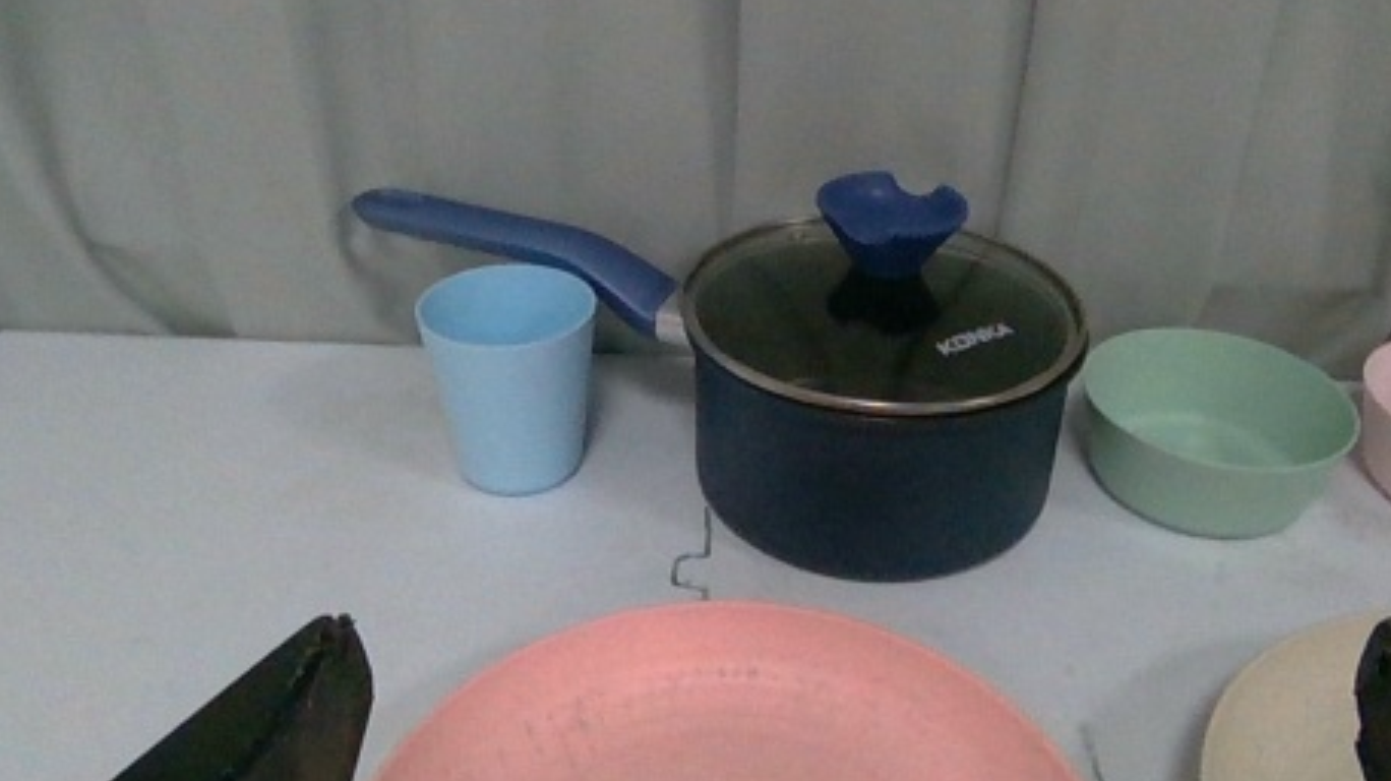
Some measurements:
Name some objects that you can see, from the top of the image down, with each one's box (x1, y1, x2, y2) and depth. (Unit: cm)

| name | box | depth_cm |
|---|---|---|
| dark blue saucepan | [354, 171, 1089, 580] | 53.4 |
| blue cup | [415, 262, 598, 494] | 56.2 |
| green bowl | [1083, 329, 1360, 537] | 60.1 |

